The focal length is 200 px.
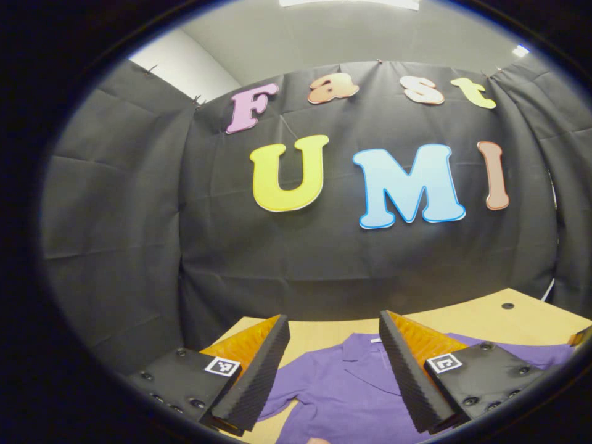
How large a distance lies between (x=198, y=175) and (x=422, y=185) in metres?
1.09

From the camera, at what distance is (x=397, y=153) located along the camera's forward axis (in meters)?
0.65

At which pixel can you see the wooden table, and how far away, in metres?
(480, 318), 0.359 metres

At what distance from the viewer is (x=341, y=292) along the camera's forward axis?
0.65 m

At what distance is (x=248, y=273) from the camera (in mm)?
787

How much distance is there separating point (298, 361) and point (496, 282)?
2.790 feet

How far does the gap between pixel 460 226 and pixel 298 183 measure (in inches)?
26.22

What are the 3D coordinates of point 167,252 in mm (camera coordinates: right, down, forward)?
(-715, 178, 903)

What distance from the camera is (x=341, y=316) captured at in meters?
0.64

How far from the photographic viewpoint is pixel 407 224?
0.60 m

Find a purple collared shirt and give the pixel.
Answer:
[346, 386]

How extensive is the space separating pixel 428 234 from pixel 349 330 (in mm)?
469

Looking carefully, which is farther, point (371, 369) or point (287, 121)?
point (287, 121)

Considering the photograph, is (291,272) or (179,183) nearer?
(291,272)

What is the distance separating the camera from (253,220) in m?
0.81

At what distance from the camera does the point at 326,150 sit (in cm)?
75.7

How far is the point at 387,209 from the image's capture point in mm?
630

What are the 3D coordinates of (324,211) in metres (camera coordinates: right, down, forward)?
(0.104, -0.042, 0.713)

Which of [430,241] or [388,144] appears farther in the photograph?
[388,144]
